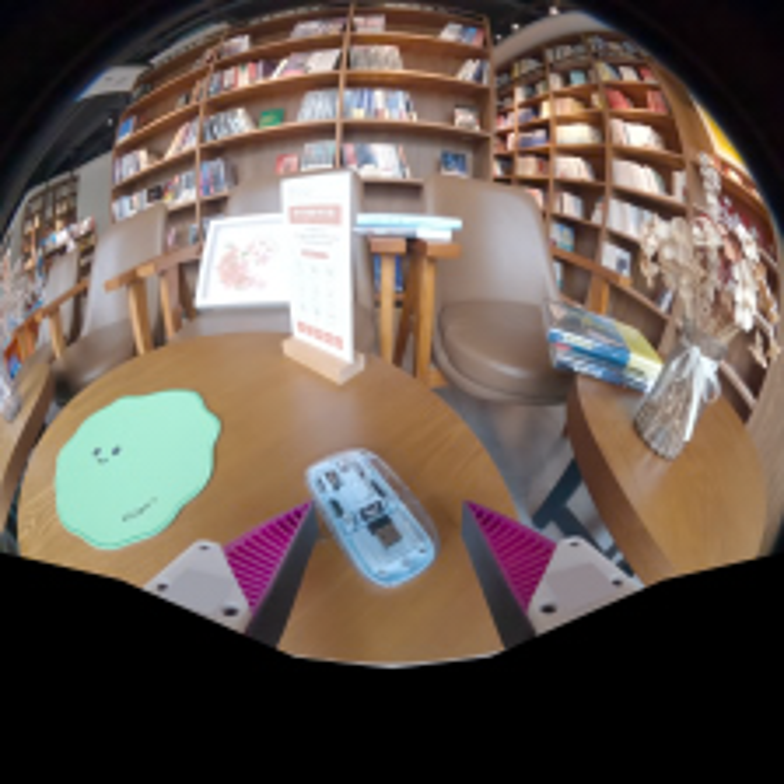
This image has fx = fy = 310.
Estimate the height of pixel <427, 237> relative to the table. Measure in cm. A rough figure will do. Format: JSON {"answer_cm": 11}
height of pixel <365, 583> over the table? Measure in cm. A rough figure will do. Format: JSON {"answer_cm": 0}
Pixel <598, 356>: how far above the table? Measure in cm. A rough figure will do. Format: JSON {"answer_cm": 3}
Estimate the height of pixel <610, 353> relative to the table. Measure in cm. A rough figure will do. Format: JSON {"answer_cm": 4}
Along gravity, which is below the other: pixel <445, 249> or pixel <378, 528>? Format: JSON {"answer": "pixel <378, 528>"}
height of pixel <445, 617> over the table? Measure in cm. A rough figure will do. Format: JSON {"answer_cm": 0}
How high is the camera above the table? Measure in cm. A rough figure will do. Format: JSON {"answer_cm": 20}
